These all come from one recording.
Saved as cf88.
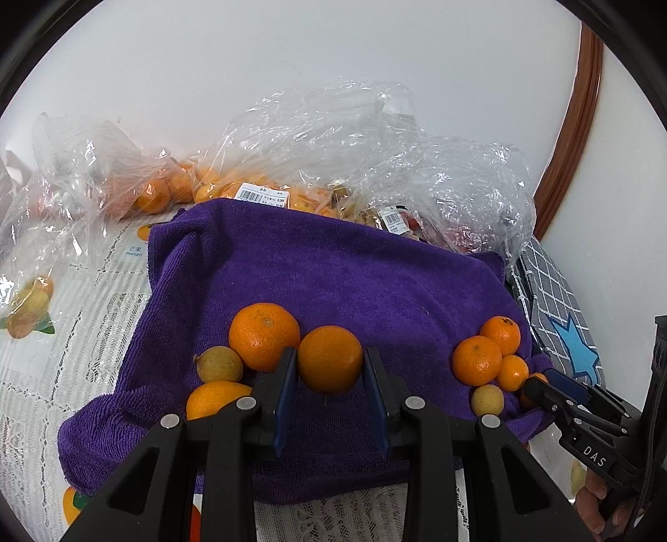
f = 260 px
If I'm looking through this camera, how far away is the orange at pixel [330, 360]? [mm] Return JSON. {"result_mm": 106}
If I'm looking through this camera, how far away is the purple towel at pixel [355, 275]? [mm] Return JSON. {"result_mm": 238}
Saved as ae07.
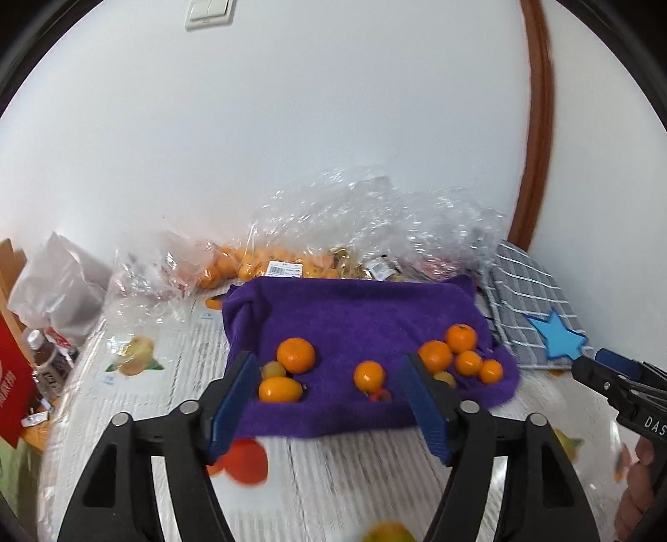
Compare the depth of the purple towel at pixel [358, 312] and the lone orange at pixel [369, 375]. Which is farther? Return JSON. {"result": "purple towel"}
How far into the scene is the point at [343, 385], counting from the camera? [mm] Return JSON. {"result_mm": 263}
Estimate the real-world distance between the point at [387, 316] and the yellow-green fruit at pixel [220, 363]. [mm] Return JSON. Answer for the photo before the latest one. {"result_mm": 139}
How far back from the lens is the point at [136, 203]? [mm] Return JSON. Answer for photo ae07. {"result_mm": 386}
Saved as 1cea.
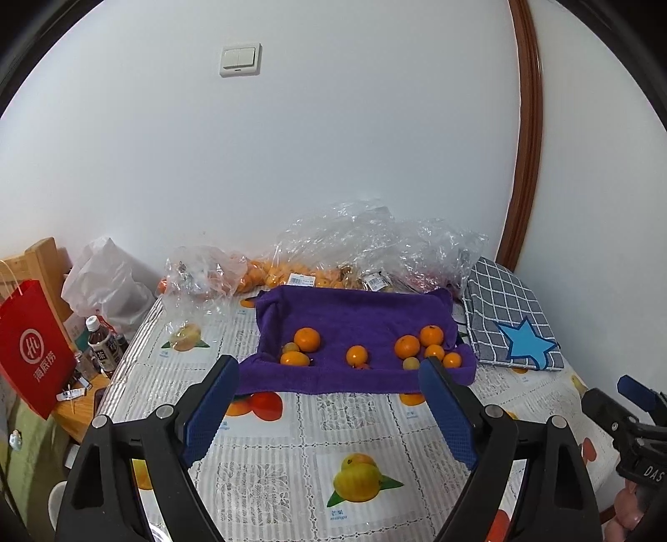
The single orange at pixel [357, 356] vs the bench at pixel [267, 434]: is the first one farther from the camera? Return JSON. {"result": true}
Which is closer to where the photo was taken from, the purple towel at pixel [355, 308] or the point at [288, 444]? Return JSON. {"result": "point at [288, 444]"}
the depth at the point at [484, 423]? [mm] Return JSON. {"result_mm": 63}
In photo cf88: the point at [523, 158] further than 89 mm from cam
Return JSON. {"result": true}
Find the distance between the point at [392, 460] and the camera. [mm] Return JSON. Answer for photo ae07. {"result_mm": 195}
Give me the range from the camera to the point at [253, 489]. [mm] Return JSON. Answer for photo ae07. {"result_mm": 161}
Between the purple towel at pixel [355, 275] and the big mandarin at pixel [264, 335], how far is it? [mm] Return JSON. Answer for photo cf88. {"result_mm": 128}
